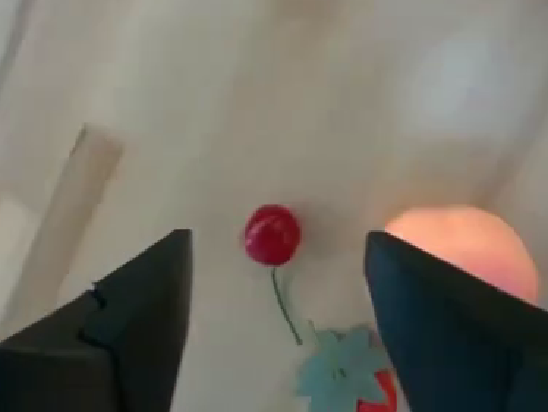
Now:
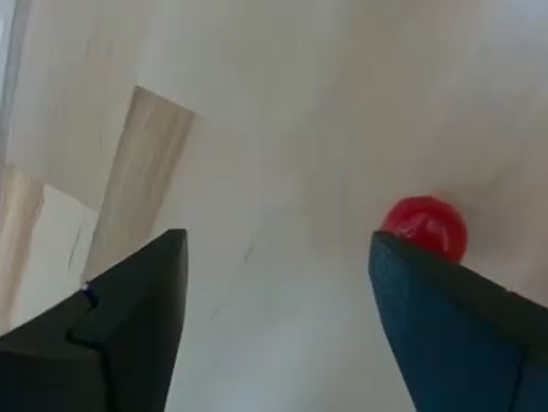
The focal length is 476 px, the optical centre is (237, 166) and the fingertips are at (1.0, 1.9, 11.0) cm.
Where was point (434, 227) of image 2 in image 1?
[280, 226]
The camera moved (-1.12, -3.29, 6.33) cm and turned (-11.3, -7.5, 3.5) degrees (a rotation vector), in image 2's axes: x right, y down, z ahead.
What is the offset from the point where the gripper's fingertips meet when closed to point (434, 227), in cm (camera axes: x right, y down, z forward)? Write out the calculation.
Match in image 1: (280, 226)
Lens distortion: small
Without the rotation = (280, 226) rotated by (11.3, 7.5, -3.5) degrees = (345, 127)
Parallax in y = 127 - 227 = -100 px
Pixels from centre = 127 - 166 = -39 px
Depth = (focal length * move down - pixels from centre * move ahead) / parallax = (476 * (-3.29) - (-39) * 6.33) / (-100) = (-1566.04 - (-246.87)) / (-100) = -1319.17 / (-100) = 13.2 cm
Right of the camera = (x - centre x) * depth / focal length = (434 - 237) * 13.2 / 476 = 5.5 cm
Down from the camera = (y - centre y) * depth / focal length = (227 - 166) * 13.2 / 476 = 1.7 cm
From the fingertips = (right, down, depth) - fingertips = (5.5, 1.7, 13.2) - (1.0, 1.9, 11.0) = (4.5, -0.2, 2.2) cm
Would the fingertips close on that exact spot? no
